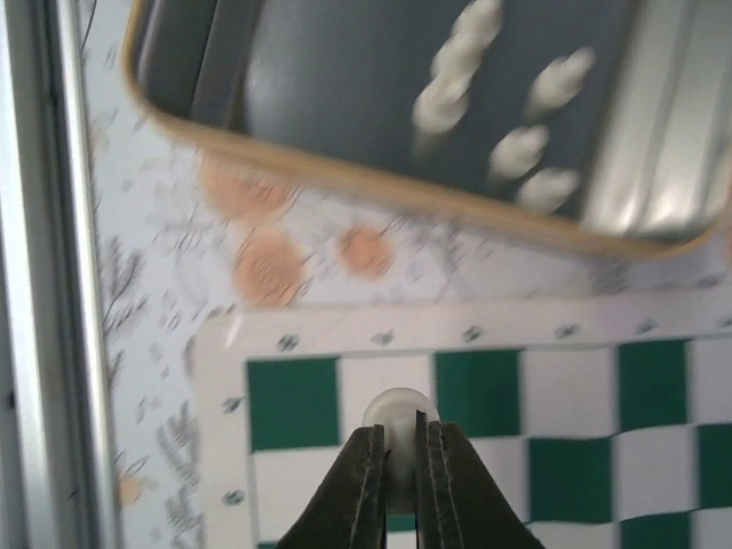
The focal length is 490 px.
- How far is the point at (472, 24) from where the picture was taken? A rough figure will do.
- 0.19 meters
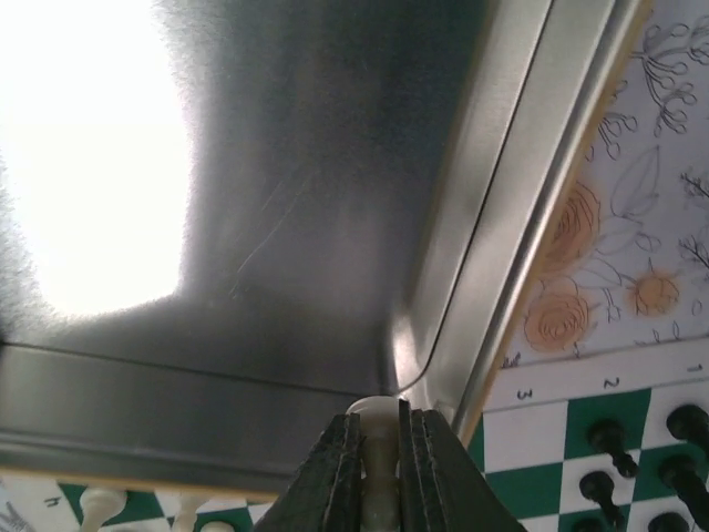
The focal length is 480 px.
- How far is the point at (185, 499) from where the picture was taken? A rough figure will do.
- 0.21 meters
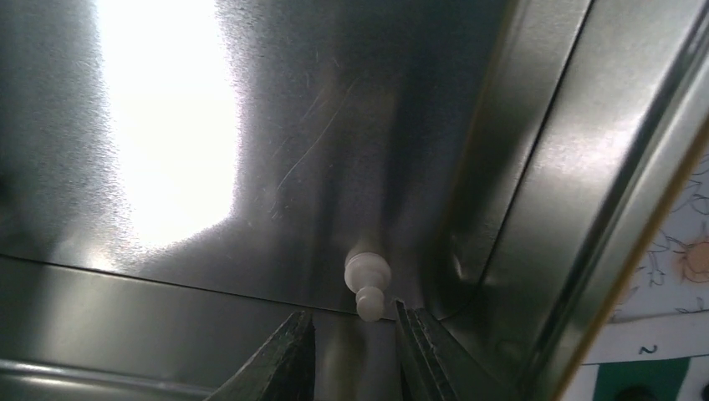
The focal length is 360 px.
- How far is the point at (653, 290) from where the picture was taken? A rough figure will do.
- 0.13 meters
